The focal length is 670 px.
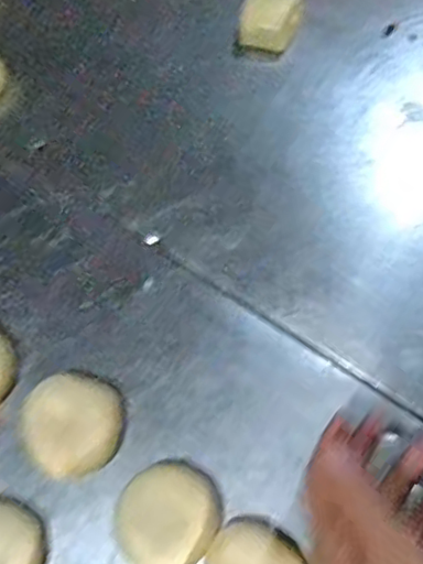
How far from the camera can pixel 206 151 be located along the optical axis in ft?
1.74

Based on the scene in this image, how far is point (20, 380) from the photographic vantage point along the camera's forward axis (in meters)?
0.48

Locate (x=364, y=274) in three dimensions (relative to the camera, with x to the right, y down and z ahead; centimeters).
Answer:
(11.2, -0.5, 48.2)

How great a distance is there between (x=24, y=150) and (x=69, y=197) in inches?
2.30

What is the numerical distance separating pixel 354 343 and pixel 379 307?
3.3 cm

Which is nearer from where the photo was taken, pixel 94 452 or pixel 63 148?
pixel 94 452

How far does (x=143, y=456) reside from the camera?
44.9 cm

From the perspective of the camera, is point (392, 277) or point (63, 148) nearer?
point (392, 277)

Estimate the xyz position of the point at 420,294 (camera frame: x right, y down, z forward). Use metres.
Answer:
(0.150, 0.009, 0.472)

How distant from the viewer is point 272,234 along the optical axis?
19.59 inches

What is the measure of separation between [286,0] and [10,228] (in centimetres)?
29.2

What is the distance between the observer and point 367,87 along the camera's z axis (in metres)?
0.53

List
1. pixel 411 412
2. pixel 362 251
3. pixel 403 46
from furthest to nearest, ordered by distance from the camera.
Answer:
pixel 403 46 > pixel 362 251 > pixel 411 412

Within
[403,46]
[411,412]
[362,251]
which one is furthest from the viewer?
[403,46]

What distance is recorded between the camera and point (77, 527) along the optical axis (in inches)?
17.37

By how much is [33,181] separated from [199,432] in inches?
9.39

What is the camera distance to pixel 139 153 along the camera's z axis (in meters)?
0.54

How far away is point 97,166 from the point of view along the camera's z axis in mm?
537

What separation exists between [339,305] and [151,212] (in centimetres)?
16.1

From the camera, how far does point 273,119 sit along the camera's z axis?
53.0 centimetres

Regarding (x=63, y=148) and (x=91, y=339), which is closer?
(x=91, y=339)

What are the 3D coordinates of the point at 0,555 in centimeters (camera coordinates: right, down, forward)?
(-12.4, 16.1, 42.7)
